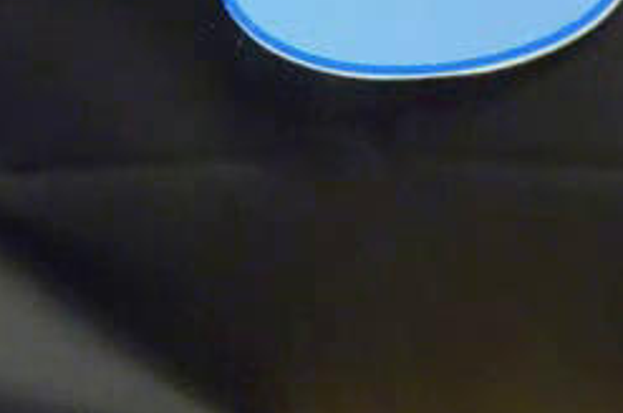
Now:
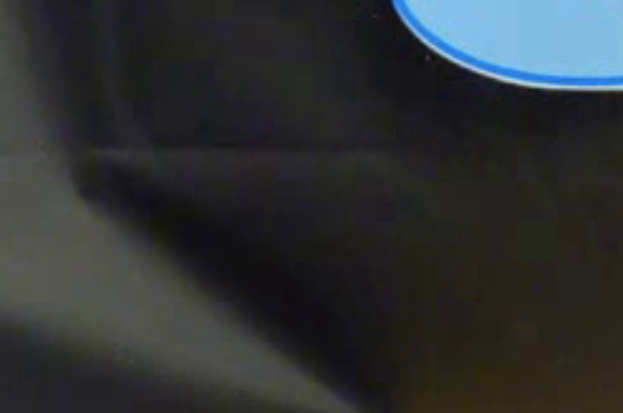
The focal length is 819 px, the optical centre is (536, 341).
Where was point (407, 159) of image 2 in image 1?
[254, 165]
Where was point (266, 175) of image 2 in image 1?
[117, 190]
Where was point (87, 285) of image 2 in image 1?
out of view
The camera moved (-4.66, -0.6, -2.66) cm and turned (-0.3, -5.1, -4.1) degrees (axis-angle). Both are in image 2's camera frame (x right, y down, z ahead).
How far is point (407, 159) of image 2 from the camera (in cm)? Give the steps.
Match in image 1: (254, 165)
Lens distortion: too large to triangulate
Estimated depth ≈ 60.3 cm
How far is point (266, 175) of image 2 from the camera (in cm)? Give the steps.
Match in image 1: (117, 190)
Lens distortion: too large to triangulate
Estimated depth ≈ 61.9 cm
